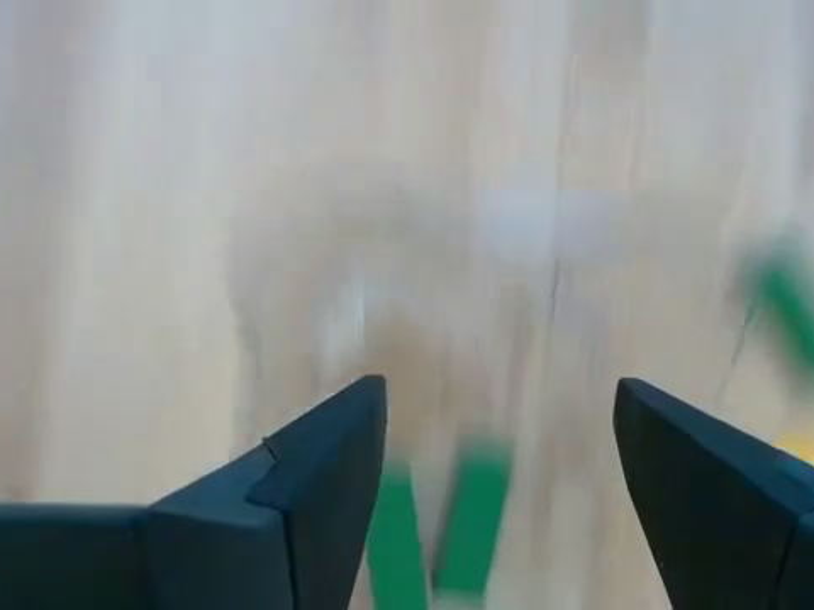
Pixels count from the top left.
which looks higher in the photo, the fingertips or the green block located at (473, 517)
the fingertips

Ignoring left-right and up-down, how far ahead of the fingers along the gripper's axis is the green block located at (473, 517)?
0.129 m

